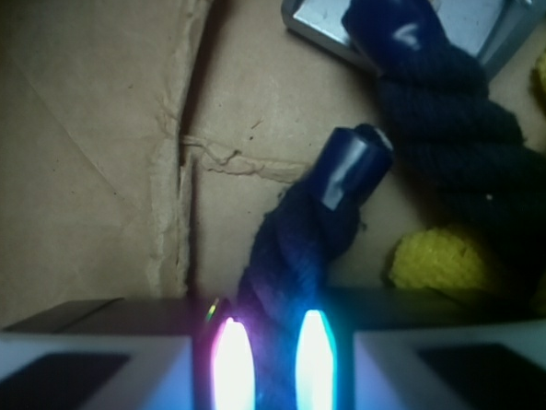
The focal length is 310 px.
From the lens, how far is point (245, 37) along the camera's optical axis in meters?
0.068

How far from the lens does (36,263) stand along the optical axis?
0.239 feet

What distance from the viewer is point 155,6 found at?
6.8 cm

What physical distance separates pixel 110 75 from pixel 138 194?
0.030 m

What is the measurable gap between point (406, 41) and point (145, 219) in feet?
0.206

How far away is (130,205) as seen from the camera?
69 mm

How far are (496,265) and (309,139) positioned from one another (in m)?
0.045

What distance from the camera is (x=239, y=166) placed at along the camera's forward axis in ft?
0.219

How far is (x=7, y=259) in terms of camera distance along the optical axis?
0.243 feet

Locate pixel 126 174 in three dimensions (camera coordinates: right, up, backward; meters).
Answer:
(-0.034, 0.007, -0.069)

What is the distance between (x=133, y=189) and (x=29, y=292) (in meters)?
0.042

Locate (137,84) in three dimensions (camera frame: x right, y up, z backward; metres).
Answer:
(-0.032, 0.028, -0.069)

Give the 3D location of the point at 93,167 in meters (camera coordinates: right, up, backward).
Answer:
(-0.043, 0.009, -0.071)

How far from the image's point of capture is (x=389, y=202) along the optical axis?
0.064 m

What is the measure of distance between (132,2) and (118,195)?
0.154 feet

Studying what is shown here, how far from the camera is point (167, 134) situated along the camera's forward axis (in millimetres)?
66

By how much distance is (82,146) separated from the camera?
2.80 inches
